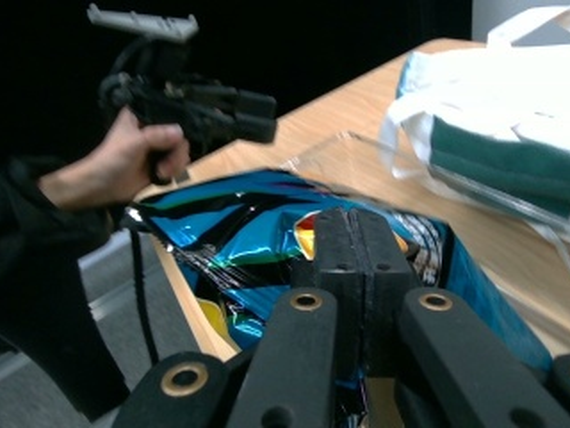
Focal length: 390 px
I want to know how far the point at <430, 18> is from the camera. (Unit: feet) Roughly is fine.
About 5 ft.

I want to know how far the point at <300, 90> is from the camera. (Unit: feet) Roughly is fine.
About 5 ft.

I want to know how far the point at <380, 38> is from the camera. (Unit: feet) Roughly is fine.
About 5 ft.

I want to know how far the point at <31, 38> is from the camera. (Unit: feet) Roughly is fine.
About 4 ft.

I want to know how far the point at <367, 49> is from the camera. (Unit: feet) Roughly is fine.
About 5 ft.

